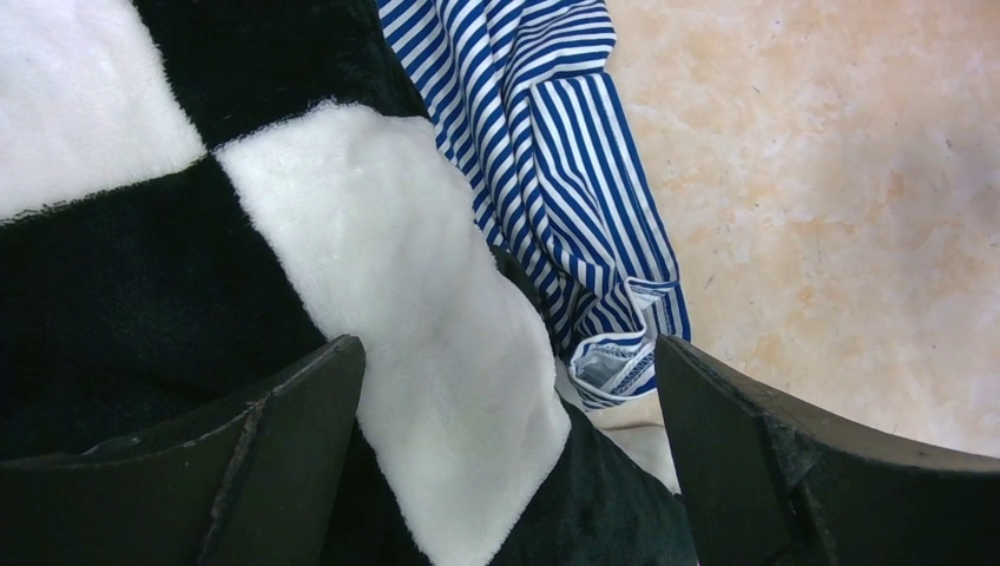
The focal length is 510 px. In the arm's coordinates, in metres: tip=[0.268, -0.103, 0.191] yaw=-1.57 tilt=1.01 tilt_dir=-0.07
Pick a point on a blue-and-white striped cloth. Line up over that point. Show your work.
Blue-and-white striped cloth: pixel (505, 58)
Where the gripper would land: (499, 350)
Gap right in the image ≈ 0.014 m
Gap up in the image ≈ 0.182 m
Image right, in the arm's axes = (cos(yaw), sin(yaw)) = (cos(-1.57), sin(-1.57)) = (0.001, -1.000)
Image up, in the arm's axes = (-sin(yaw), cos(yaw)) = (1.000, 0.001)
Move = gap right × image right + gap up × image up = 0.014 × (0.001, -1.000) + 0.182 × (1.000, 0.001) = (0.182, -0.014) m
Target = tip + move = (0.268, -0.103) + (0.182, -0.014) = (0.450, -0.117) m
Distance to move = √(0.182² + (-0.014)²) = 0.183 m
Lined up to begin with (within 0.02 m)? 0.183 ≥ 0.02, so no
